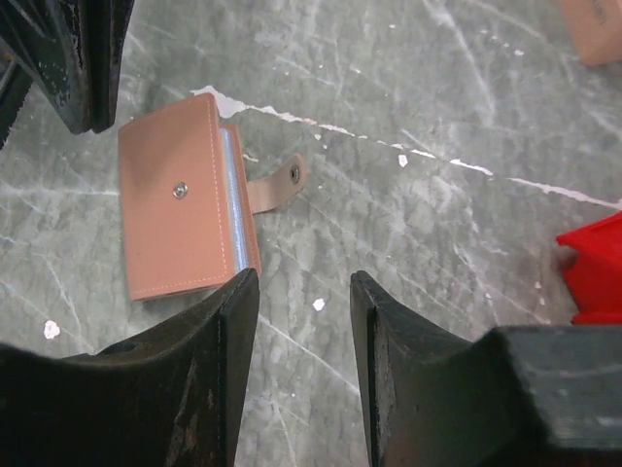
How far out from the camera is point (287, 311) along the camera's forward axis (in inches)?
9.29

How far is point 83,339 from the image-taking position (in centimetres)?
22.4

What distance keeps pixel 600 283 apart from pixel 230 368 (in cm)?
21.6

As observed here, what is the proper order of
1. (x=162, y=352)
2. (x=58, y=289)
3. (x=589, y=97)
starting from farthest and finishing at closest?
1. (x=589, y=97)
2. (x=58, y=289)
3. (x=162, y=352)

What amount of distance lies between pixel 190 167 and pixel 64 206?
0.099m

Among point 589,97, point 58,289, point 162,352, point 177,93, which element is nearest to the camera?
point 162,352

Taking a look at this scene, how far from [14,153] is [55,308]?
105mm

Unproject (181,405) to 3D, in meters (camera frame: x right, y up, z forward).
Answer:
(-0.025, -0.032, 0.070)

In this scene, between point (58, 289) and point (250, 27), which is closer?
point (58, 289)

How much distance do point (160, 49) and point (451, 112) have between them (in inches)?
8.25

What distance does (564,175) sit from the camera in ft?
0.879

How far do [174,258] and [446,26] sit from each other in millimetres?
255

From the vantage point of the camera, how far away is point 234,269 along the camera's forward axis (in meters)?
0.195

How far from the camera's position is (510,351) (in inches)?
1.44

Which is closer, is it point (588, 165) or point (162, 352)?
point (162, 352)

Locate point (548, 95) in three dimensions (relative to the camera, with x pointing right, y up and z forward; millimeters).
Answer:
(170, 100, 280)

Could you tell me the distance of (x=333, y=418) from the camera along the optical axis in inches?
8.89

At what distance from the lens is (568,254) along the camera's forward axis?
0.842ft

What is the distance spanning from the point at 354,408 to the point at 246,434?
0.213 feet

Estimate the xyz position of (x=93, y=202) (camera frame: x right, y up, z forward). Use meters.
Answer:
(-0.142, 0.018, 0.240)

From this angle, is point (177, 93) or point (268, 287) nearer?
point (268, 287)

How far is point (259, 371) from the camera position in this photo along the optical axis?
0.748ft

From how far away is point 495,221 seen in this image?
258 millimetres
